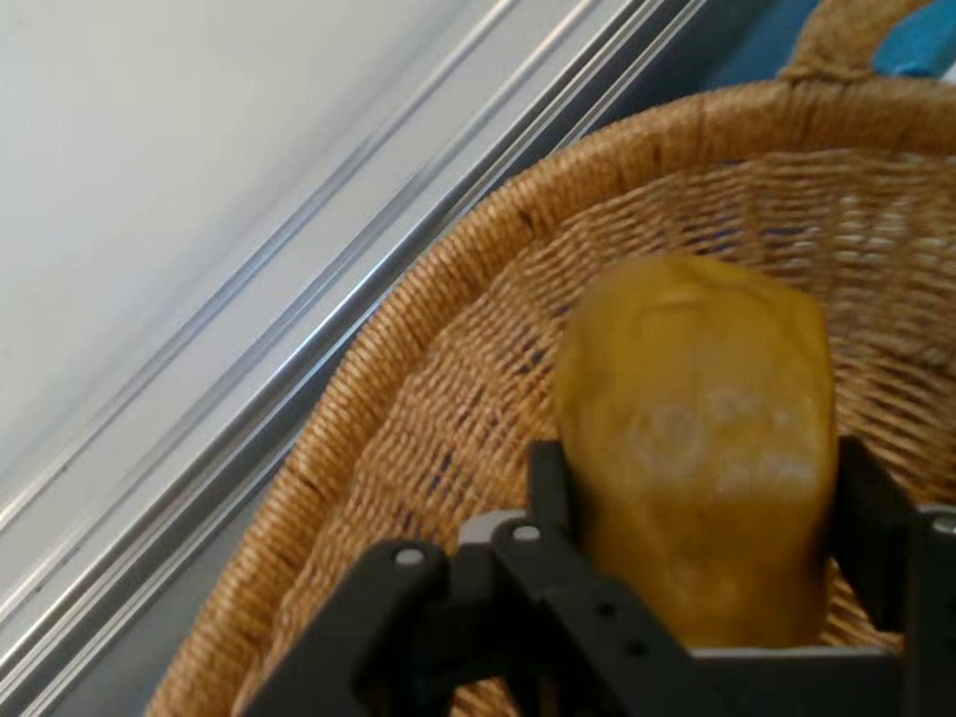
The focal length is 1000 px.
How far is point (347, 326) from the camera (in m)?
0.40
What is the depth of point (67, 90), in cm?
35.2
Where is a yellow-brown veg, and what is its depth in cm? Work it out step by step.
Position in the image: (697, 427)
Edge pixels: (563, 449), (837, 449)
Size in the image = 837 - 563 = 274 px
Real size ≈ 4.4 cm
Depth = focal length * real size / size in the image = 1000 * 4.4 / 274 = 16.1 cm
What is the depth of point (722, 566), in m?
0.16
